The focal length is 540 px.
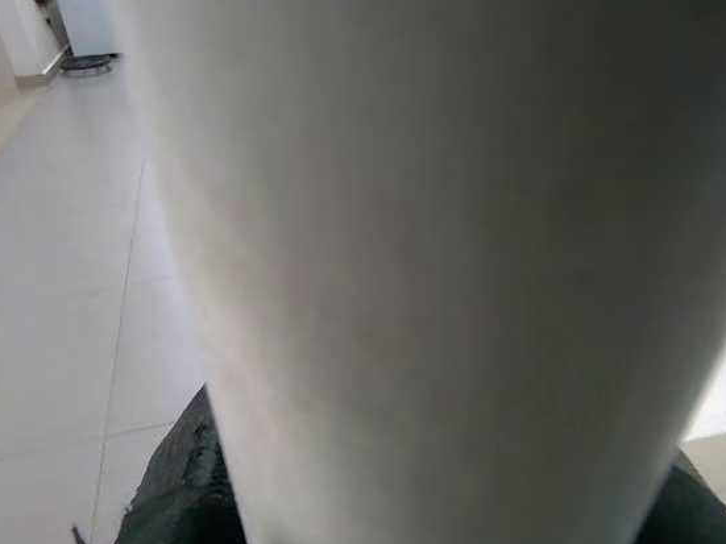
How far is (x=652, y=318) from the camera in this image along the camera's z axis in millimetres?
51

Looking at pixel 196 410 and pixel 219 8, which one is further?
pixel 196 410

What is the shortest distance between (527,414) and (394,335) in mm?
16

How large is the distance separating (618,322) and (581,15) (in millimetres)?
27

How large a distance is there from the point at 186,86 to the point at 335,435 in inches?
1.50

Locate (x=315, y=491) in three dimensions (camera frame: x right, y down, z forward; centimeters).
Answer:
(-0.6, 2.6, 6.1)

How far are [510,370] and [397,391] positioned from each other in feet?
0.04

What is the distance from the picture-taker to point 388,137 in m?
0.04

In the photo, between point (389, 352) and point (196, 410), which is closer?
point (389, 352)

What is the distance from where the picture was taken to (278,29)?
1.74 inches

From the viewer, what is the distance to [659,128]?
4.4cm

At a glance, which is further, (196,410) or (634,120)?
(196,410)

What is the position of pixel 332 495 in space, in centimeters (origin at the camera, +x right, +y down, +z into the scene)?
(-0.4, 2.6, 6.1)

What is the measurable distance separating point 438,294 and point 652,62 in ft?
0.08

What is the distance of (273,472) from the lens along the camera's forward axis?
6.2cm

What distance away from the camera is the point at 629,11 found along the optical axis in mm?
41

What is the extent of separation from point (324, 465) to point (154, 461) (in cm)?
2.6

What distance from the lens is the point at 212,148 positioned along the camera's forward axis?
0.05 meters

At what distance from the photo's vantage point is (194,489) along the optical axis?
0.06 metres

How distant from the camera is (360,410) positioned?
0.181 feet

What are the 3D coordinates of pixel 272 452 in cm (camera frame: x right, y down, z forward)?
(-1.1, 2.1, 6.1)
